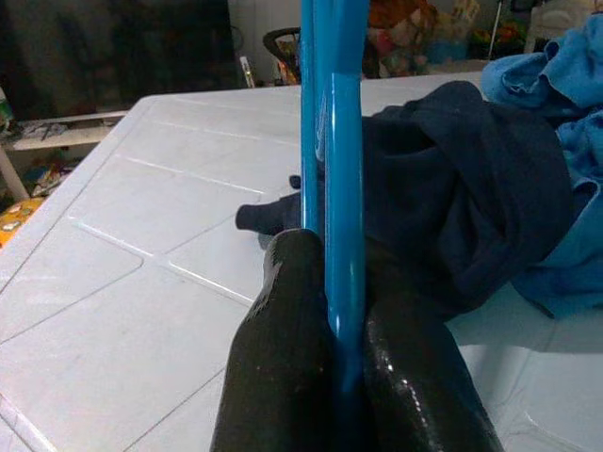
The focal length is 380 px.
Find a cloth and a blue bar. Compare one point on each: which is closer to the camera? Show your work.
Cloth: at (553, 82), depth ≈ 28.2 cm
Blue bar: at (311, 216), depth ≈ 11.5 cm
Compare the depths: 11.5 < 28.2
Answer: blue bar
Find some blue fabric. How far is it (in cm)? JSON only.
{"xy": [563, 282], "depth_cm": 19.9}
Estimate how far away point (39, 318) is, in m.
0.232
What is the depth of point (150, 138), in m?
0.515
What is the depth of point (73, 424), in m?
0.174
